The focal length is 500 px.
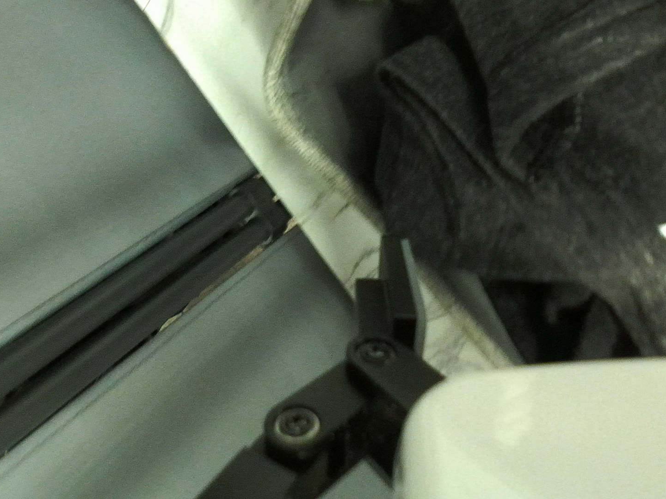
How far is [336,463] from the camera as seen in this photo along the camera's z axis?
9.8 centimetres

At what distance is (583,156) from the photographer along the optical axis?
0.172 m

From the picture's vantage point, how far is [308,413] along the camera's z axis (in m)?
0.093

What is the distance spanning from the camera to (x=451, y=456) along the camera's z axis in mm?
65

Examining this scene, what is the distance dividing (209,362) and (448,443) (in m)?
0.285

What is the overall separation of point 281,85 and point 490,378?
6.27 inches

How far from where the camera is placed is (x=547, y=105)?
16.3 centimetres

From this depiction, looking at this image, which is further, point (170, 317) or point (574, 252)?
point (170, 317)

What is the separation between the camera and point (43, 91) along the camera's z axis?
1.046ft

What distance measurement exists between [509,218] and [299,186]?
0.214 m

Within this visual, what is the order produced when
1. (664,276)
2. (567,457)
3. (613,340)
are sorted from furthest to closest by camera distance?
(613,340), (664,276), (567,457)

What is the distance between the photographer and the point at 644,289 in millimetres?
172

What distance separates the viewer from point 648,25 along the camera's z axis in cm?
15.5

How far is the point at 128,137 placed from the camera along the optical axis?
0.343 meters

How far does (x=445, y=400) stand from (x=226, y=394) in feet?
0.916

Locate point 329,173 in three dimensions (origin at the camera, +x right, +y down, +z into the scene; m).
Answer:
(-0.001, -0.031, 0.207)

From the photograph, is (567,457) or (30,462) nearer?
(567,457)

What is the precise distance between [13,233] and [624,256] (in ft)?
0.976

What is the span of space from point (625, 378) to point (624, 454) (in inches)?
0.58

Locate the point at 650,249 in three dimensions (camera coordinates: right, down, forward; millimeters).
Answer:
(108, 0, 168)

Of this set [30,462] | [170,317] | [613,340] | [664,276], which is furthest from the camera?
[170,317]

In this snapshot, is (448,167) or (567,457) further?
(448,167)

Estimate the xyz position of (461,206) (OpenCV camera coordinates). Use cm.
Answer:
(4.6, -1.6, 17.9)
